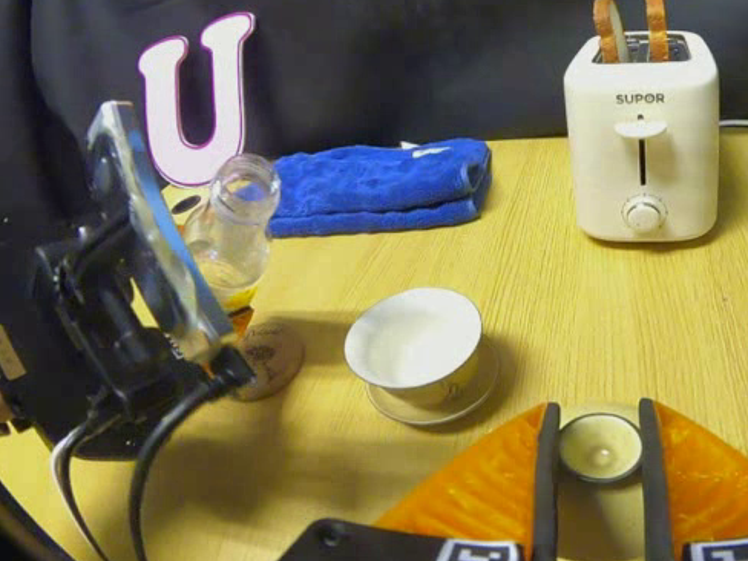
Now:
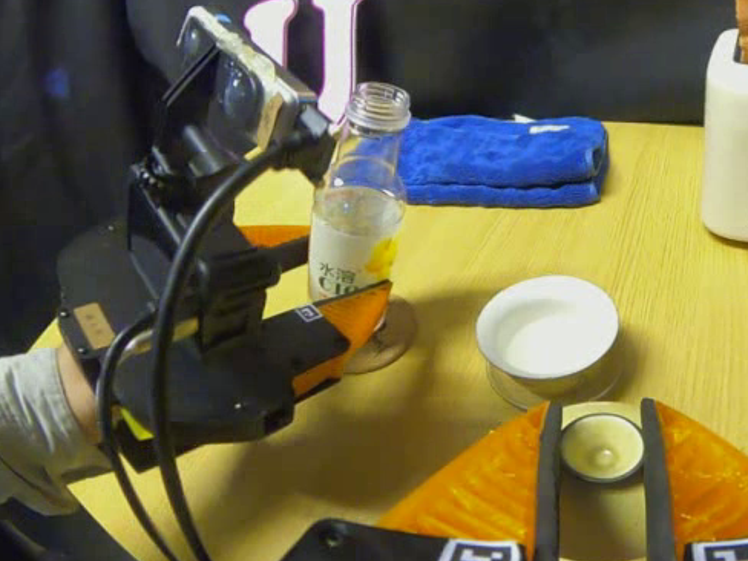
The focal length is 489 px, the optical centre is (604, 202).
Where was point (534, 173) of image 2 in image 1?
[412, 195]
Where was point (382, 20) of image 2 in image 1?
[267, 55]
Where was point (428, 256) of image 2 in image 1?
[312, 284]
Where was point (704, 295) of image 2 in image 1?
[583, 298]
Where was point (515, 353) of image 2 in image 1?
[383, 366]
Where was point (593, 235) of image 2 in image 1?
[473, 249]
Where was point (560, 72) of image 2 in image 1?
[440, 95]
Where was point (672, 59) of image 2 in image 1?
[549, 73]
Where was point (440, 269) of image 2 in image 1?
[323, 295]
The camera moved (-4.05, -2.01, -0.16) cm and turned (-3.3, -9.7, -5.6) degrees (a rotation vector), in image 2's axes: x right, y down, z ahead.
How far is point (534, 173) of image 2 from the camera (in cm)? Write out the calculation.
Same point in image 1: (412, 195)
Lens distortion: too large to triangulate
Depth: about 51.8 cm
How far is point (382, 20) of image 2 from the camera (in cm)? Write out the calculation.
Same point in image 1: (267, 55)
Lens distortion: too large to triangulate
Depth: about 66.5 cm
